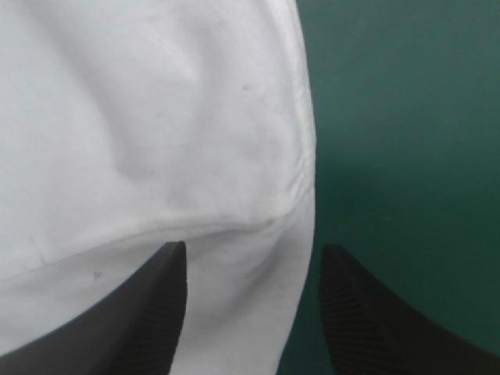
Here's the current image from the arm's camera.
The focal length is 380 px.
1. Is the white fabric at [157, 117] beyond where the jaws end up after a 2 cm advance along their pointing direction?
yep
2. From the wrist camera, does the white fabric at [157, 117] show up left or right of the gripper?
Left, I think.
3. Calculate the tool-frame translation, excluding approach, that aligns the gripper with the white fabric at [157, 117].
Go 3.6 cm to the left and 4.0 cm up.
